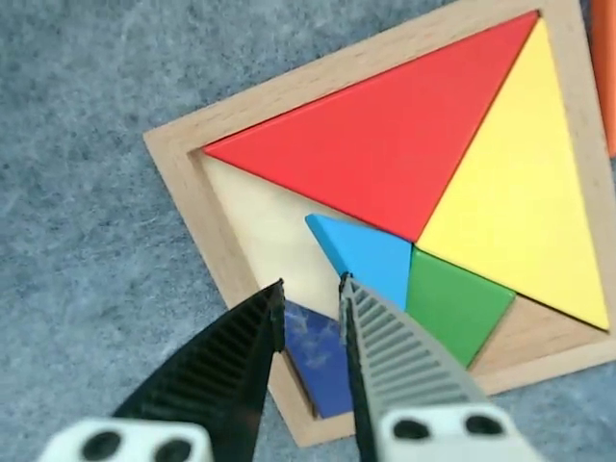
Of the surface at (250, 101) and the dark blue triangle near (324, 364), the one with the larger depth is the dark blue triangle near (324, 364).
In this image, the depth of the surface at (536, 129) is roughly 5 inches.
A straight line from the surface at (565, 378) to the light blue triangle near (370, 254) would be 3 inches long.
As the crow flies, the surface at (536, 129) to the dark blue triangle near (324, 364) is 4 inches.
